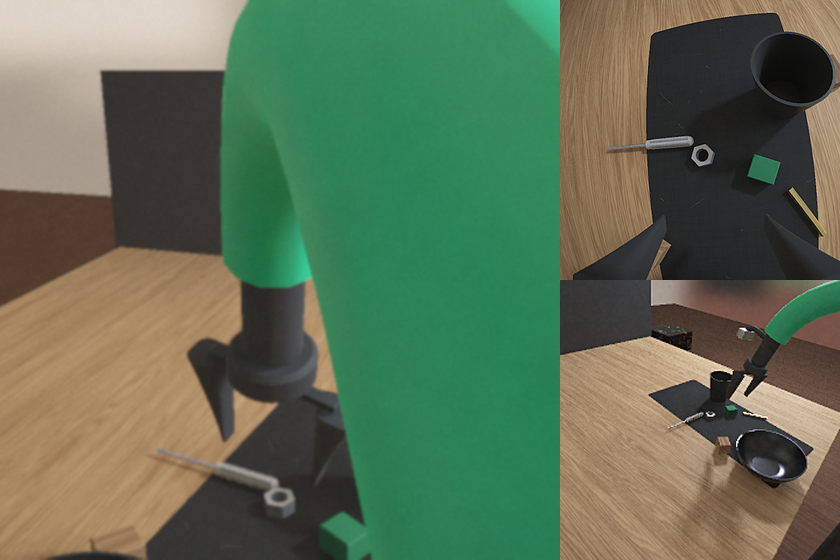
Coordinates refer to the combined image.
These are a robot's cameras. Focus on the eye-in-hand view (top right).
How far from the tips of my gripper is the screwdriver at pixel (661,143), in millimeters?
149mm
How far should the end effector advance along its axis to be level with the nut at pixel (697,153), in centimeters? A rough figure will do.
11cm
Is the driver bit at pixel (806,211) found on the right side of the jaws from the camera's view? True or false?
true
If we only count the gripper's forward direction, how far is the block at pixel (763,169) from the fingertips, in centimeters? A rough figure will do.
8cm
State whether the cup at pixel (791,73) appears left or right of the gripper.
right
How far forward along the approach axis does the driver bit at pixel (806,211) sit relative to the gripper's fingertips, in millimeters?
70mm
